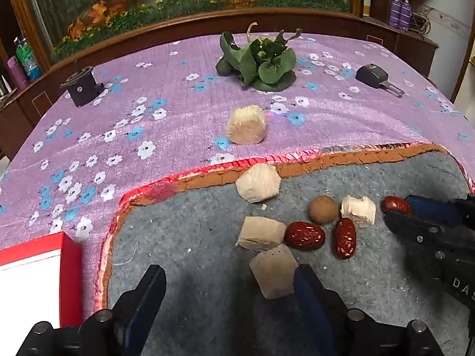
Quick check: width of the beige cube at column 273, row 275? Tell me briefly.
The beige cube at column 273, row 275: about 1.1 inches.
